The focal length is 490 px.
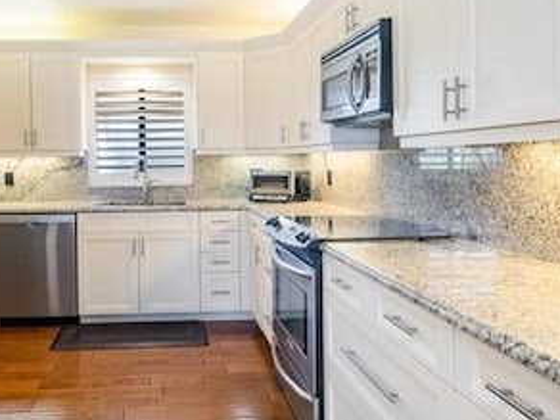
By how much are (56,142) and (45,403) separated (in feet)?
7.13

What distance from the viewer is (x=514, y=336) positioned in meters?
1.14

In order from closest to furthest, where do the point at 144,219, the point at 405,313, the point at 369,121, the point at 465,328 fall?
1. the point at 465,328
2. the point at 405,313
3. the point at 369,121
4. the point at 144,219

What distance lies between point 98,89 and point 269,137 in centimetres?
159

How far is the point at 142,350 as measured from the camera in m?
3.35

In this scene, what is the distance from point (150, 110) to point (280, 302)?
233cm

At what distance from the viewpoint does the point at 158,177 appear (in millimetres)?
4313

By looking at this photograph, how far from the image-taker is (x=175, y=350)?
3.39 metres

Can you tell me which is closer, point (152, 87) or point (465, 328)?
point (465, 328)

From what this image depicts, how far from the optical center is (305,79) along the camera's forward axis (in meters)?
3.52

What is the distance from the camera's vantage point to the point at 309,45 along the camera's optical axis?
343 centimetres

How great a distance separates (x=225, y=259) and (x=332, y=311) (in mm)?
1949

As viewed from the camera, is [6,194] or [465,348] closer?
[465,348]

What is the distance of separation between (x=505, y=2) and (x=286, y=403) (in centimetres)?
210

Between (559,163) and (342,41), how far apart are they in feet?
4.36

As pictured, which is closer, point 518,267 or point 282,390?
point 518,267

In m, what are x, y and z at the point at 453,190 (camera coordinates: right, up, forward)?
(0.76, 0.10, 2.46)

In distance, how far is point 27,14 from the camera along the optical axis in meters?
3.72

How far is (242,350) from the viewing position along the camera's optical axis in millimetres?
3460

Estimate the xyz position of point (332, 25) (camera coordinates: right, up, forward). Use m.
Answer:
(0.29, 1.11, 2.98)

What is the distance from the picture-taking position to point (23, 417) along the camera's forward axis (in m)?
2.37

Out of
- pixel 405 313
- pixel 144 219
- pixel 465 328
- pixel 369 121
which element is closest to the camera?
pixel 465 328

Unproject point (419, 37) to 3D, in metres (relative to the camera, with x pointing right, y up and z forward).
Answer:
(0.52, 0.69, 2.05)
